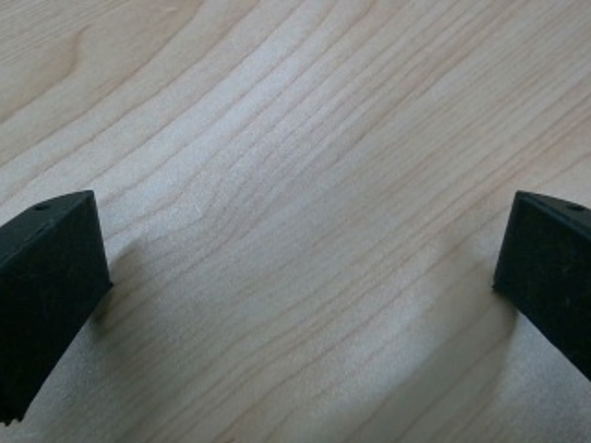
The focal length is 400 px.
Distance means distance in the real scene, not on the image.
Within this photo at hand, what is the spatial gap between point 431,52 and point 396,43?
0.44 inches

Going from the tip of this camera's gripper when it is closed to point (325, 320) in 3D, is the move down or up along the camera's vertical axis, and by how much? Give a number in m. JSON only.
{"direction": "down", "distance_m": 0.028}

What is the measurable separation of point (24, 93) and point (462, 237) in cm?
13.1

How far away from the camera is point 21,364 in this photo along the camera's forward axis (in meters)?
0.06

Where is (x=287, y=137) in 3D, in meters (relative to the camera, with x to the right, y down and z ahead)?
(-0.002, -0.024, 0.114)

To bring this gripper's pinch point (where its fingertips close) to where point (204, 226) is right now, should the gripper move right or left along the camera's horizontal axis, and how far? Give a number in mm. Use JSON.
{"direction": "left", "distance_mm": 23}

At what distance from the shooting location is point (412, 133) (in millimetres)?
116

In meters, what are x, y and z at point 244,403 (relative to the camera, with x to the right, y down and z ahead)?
(-0.011, 0.040, 0.088)

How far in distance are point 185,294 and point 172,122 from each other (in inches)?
1.96

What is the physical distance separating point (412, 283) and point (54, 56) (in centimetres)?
12.4

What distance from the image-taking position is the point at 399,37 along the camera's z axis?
0.13 m

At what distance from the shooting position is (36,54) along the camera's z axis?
0.393ft

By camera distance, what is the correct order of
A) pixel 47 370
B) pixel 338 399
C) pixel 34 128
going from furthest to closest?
1. pixel 34 128
2. pixel 338 399
3. pixel 47 370

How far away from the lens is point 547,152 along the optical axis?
11.6 cm

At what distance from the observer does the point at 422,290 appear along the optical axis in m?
0.10

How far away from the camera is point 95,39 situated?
123 mm

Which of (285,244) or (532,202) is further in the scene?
(285,244)

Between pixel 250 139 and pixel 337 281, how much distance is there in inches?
1.82

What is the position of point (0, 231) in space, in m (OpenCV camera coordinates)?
(-0.050, 0.002, 0.065)

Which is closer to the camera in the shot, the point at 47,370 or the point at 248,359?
the point at 47,370

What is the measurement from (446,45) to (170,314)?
0.12 m

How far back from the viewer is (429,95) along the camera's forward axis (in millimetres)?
121

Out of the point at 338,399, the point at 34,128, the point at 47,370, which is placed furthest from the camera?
the point at 34,128

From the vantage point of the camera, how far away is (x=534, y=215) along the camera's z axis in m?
0.08

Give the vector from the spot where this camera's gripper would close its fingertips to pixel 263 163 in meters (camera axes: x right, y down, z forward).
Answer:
(-0.009, -0.011, 0.002)

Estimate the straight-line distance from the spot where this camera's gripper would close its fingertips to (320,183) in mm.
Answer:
9

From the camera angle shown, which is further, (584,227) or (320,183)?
(320,183)
